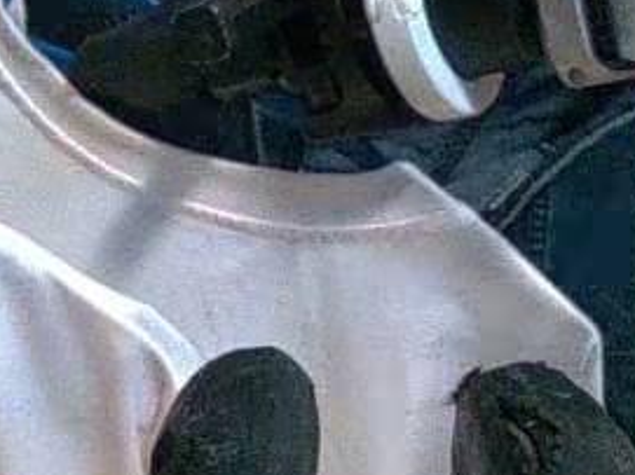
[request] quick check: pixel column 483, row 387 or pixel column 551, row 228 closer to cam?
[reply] pixel column 483, row 387
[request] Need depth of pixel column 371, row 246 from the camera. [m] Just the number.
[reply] 0.33
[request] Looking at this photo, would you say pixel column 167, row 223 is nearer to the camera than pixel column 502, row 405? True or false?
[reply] False.
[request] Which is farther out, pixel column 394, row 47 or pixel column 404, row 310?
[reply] pixel column 404, row 310
